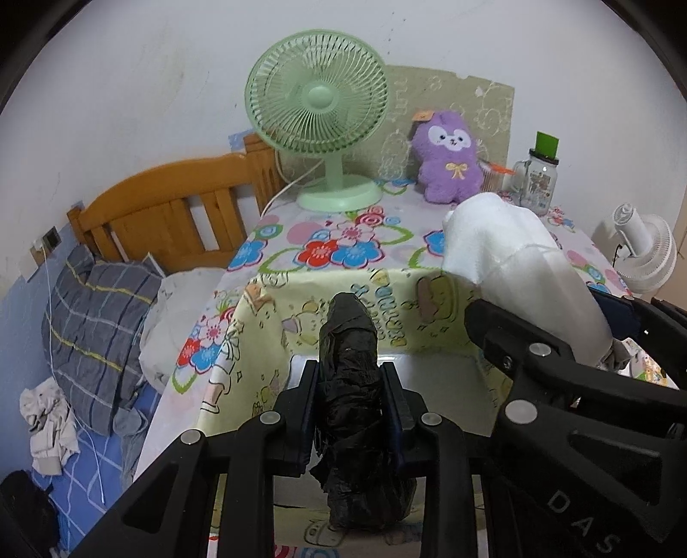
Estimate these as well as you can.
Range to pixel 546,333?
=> 6.8 cm, roughly.
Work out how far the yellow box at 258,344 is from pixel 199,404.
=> 11.3 cm or so.
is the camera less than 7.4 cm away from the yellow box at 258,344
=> no
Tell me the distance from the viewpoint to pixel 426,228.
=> The camera is 40.2 cm from pixel 426,228.
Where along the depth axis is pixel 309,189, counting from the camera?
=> Depth: 49.7 cm.
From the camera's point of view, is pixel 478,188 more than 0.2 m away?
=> yes
